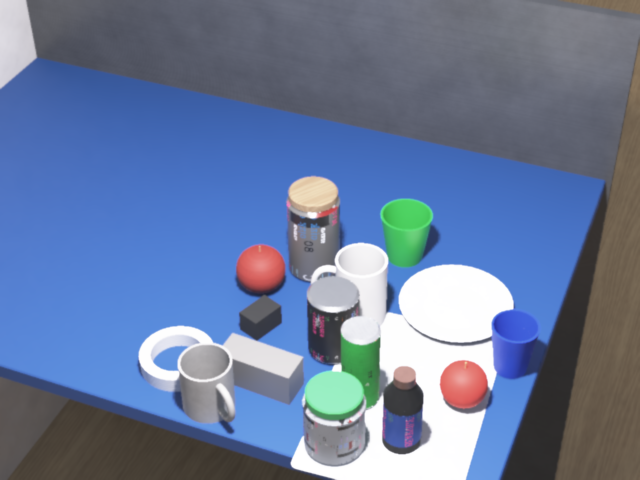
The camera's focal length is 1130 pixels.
A string stretched from the can @ (362, 354) to the spot at pixel (311, 200) would measure 0.29 m.
The estimated depth of the mug @ (210, 393) from the camera is 1.51 m.
The can @ (362, 354) sits 1.49 m from the camera.
Taking depth into account, the jar @ (312, 226) and the cup @ (513, 341) are 0.35 m apart.
As the crow flies, the mug @ (210, 393) to the spot at pixel (195, 397) is 0.02 m.
Of the spot at pixel (346, 124) and the cup @ (513, 341), the one with the larger depth is the spot at pixel (346, 124).
The depth at the jar @ (312, 226) is 1.69 m.
The distance between the lens and the spot at pixel (333, 247) is 1.74 m.
